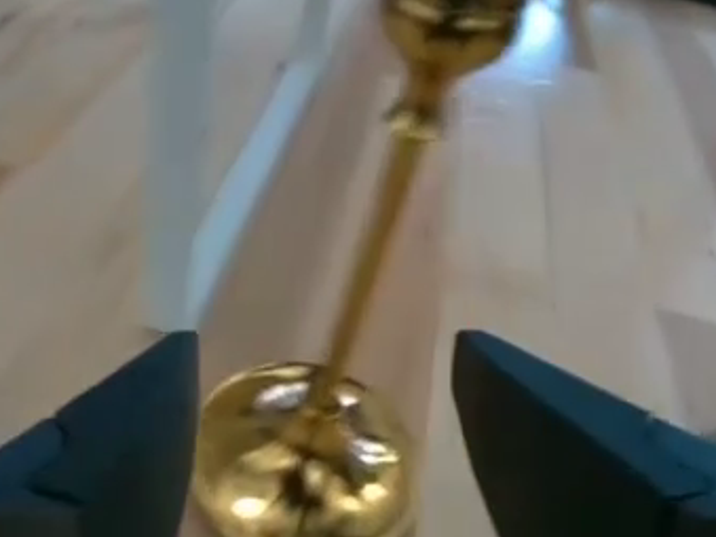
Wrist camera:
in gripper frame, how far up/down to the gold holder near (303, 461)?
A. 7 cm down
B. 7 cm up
A. 7 cm down
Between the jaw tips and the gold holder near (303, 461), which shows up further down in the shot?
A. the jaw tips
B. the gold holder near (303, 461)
B. the gold holder near (303, 461)
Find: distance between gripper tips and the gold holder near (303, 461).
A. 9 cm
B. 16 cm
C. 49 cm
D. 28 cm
A. 9 cm
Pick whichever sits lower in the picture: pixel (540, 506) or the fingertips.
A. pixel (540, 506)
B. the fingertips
A. pixel (540, 506)
